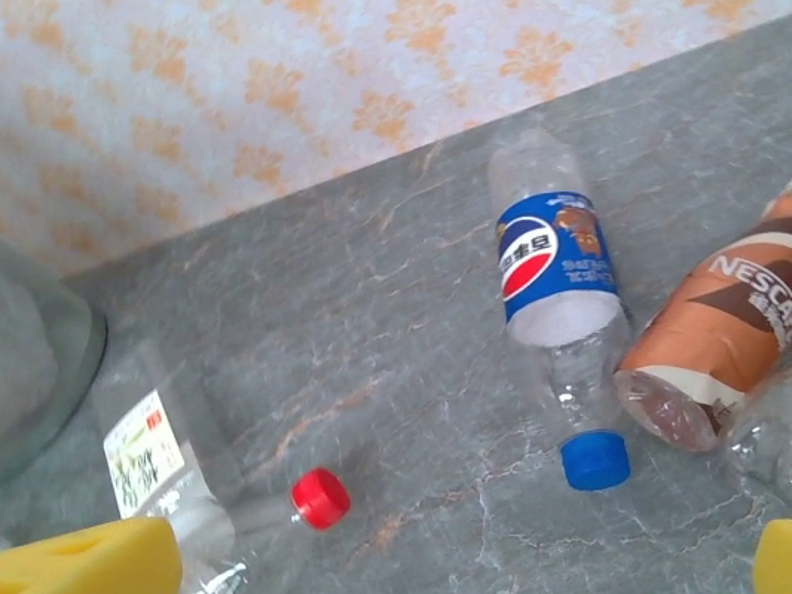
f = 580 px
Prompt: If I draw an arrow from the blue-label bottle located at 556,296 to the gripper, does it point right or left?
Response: left

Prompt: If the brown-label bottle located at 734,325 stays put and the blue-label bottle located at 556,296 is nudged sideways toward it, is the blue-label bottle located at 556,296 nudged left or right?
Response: right

